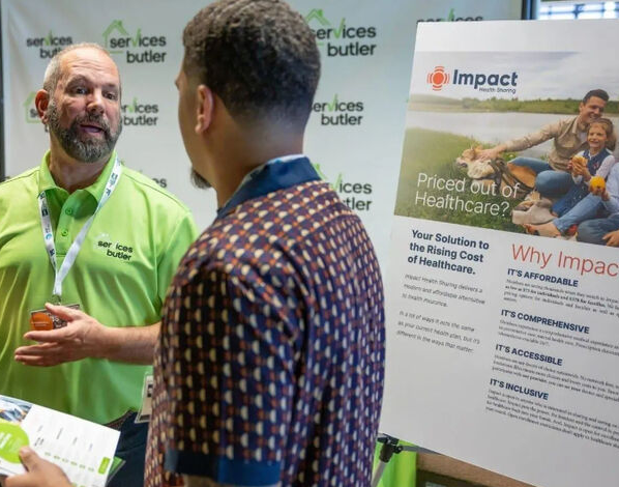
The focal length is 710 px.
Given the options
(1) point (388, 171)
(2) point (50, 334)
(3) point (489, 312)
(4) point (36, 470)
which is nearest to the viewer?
(4) point (36, 470)

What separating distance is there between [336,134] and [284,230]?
95.9 inches

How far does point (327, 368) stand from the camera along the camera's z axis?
89 centimetres

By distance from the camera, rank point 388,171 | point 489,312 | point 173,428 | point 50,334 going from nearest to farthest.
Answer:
1. point 173,428
2. point 50,334
3. point 489,312
4. point 388,171

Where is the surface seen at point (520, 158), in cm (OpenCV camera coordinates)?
(53, -22, 181)

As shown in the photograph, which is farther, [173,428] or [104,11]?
[104,11]

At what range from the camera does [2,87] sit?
377 cm

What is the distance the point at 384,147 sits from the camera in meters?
3.18

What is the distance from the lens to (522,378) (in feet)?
5.78

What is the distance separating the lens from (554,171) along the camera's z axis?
1746mm

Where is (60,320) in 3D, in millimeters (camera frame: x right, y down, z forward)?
(-567, 176, 1589)

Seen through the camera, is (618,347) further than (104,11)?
No

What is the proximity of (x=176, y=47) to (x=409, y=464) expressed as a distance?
223 centimetres

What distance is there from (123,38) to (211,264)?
308 centimetres

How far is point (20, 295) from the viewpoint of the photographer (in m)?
1.76

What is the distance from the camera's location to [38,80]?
3725 mm

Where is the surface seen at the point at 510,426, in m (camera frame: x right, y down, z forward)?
(0.49, 0.45, 1.77)

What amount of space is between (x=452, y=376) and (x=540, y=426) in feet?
0.81

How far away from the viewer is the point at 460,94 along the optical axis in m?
1.92

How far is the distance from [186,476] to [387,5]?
8.83ft

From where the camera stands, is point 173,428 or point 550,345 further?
point 550,345

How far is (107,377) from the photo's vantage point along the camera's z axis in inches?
68.2

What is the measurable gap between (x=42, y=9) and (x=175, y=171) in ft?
3.73
